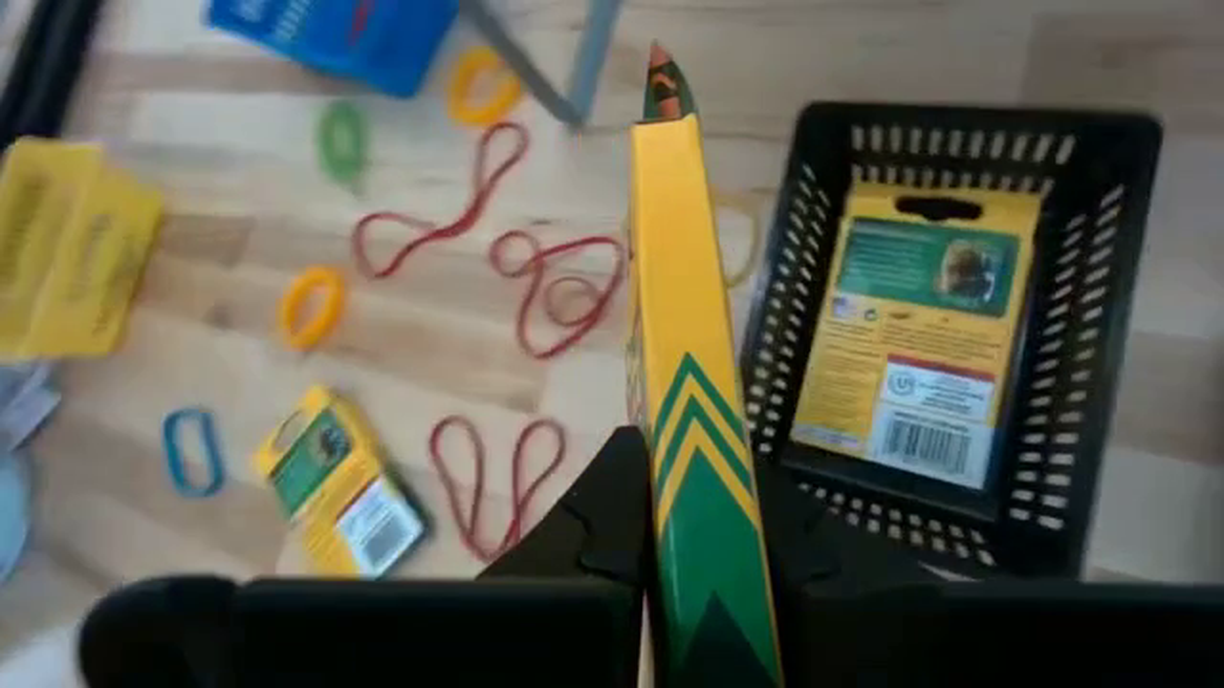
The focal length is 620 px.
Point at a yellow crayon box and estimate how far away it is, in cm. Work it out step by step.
Location: (79, 211)
Edge pixels: (81, 144), (81, 354)
Span in pixels = 354 - 144 = 210 px
True span: about 14.8 cm
Distance from the camera = focal length * true span / span in pixels = 620 * 14.8 / 210 = 43.7 cm
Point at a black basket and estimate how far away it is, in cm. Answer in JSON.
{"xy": [1077, 155], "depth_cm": 21.3}
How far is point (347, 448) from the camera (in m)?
0.35
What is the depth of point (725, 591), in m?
0.06
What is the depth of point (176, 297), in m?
0.45
